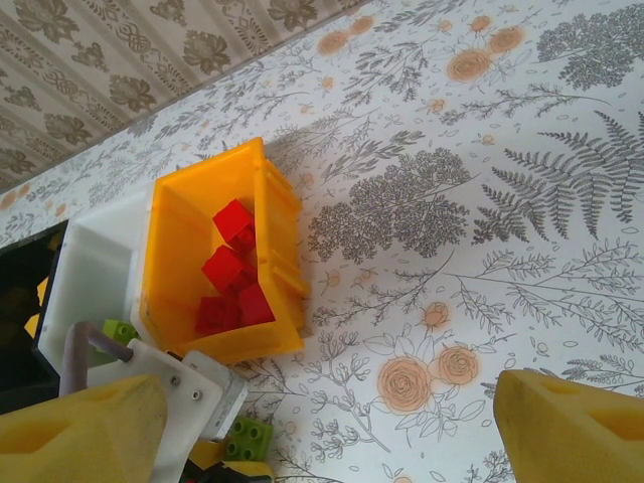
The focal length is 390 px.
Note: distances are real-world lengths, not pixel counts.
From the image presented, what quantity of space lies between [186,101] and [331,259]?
0.37m

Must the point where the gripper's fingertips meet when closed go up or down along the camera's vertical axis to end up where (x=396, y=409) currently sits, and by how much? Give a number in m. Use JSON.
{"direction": "down", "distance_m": 0.086}

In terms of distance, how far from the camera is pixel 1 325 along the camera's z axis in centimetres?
43.0

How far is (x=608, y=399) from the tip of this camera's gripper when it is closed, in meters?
0.06

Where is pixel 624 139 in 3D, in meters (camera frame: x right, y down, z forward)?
(0.226, -0.077, 0.294)

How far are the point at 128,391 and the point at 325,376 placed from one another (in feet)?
0.82

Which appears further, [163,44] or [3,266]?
[163,44]

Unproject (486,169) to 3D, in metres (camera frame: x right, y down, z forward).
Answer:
(0.136, -0.060, 0.330)

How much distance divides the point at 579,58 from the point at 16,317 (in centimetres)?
63.4

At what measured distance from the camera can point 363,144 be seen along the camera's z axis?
39.7 cm

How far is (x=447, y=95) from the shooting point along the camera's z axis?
0.38 meters

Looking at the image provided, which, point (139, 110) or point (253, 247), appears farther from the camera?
point (139, 110)

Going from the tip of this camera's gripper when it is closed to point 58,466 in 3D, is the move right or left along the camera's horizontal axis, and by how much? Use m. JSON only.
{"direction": "left", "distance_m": 0.041}

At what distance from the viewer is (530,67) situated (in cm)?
35.3

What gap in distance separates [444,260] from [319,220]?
126 mm

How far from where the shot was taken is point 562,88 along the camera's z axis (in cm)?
33.2

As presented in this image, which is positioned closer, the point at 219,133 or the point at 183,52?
the point at 219,133

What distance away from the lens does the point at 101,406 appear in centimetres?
7.4

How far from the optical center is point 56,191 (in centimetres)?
61.6

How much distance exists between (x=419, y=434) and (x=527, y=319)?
110 mm

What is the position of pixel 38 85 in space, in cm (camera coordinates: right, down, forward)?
(-42.0, -22.9, 57.0)

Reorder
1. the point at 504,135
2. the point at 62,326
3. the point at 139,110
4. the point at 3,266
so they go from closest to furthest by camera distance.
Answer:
1. the point at 504,135
2. the point at 62,326
3. the point at 3,266
4. the point at 139,110

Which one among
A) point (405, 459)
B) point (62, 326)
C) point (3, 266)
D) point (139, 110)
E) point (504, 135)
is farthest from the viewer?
point (139, 110)

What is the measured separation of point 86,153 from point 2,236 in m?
0.19

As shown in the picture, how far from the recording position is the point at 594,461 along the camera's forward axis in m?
0.06

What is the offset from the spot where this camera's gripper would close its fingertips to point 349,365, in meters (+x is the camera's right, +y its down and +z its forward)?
(0.018, 0.063, 0.216)

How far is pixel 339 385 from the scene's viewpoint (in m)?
0.31
